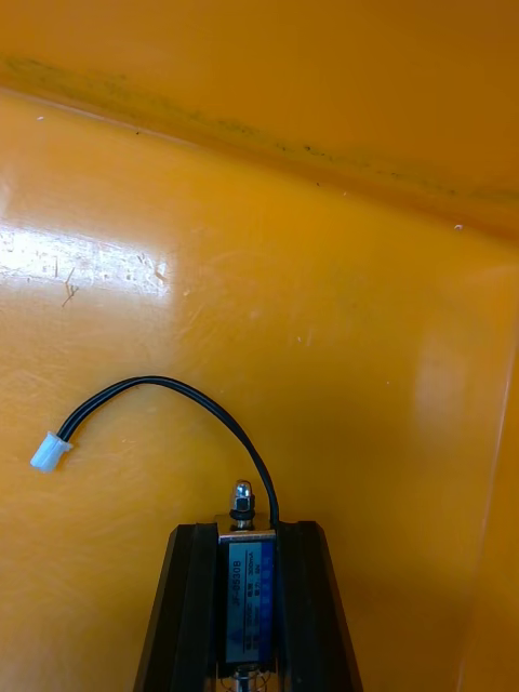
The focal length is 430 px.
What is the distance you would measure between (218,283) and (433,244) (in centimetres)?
6.4

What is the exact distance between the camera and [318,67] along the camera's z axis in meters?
0.08

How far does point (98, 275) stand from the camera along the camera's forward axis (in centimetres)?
11.0

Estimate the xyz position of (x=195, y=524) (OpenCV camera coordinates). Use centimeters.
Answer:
(-1.3, 4.4, 9.8)

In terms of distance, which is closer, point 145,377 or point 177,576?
point 177,576

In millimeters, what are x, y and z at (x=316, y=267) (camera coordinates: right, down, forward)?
(19, -19, 118)

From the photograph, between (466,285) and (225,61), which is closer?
(225,61)

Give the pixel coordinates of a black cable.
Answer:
(191, 393)

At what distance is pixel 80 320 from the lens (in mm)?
108

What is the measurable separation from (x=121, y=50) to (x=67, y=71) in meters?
0.02

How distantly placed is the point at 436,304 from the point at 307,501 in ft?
0.22

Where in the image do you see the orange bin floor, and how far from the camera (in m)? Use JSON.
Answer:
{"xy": [323, 270], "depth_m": 0.118}

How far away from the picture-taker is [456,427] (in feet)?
0.39

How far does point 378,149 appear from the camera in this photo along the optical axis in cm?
10.3

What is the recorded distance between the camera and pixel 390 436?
0.381 ft

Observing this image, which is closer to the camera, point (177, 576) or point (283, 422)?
point (177, 576)

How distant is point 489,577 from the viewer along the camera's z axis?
0.11 m

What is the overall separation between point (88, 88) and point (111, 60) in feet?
0.05

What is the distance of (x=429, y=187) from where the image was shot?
11.3cm
